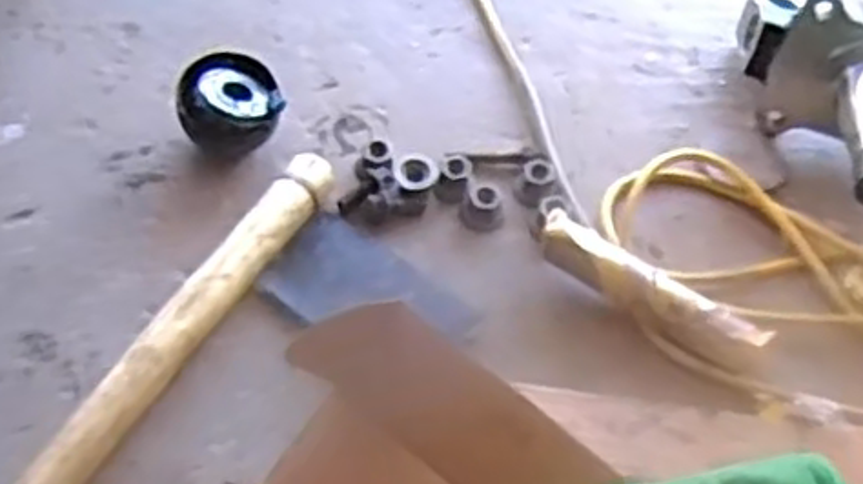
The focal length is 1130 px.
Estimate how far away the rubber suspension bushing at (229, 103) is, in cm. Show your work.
Endpoints: (174, 103), (285, 103)
Actual span ≈ 7.7 cm
Span in the image = 285 - 174 = 111 px
Distance from the camera = focal length * actual span / span in the image = 1130 * 7.7 / 111 = 78.4 cm
